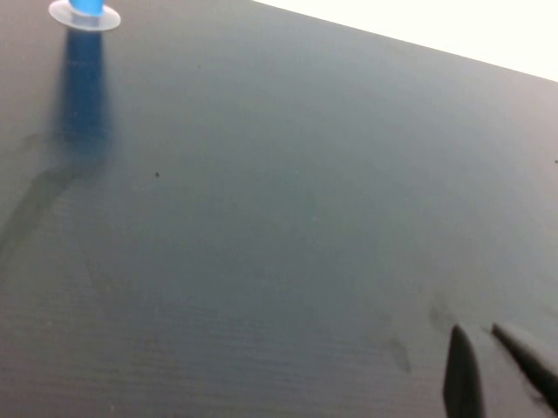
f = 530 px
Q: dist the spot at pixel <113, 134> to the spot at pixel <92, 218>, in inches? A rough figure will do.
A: about 3 inches
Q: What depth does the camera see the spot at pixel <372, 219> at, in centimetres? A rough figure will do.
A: about 33 centimetres
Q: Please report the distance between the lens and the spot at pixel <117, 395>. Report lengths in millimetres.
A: about 204 millimetres
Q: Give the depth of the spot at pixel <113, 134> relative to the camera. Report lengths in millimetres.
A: about 321 millimetres
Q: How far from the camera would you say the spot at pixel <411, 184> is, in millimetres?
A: about 370 millimetres
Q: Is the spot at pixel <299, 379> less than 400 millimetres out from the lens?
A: yes
